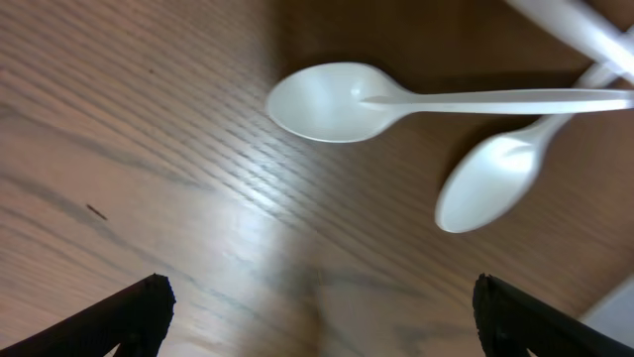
Operator: From the camera's angle, does the white spoon @ (338, 102) head right if it's pushed away from the handle @ (567, 18)? Return JSON.
Robot: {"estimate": "no"}
Operator: If something struck the handle @ (567, 18) on its left as seen in the photo, would the handle @ (567, 18) move toward the edge or the middle of the frame? Return JSON.
Robot: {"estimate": "the edge"}
Operator: If you crop this photo from the top edge downward, is the handle @ (567, 18) the last of the two to be cut away, compared with the white spoon @ (338, 102)? Return JSON.
Robot: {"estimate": "no"}
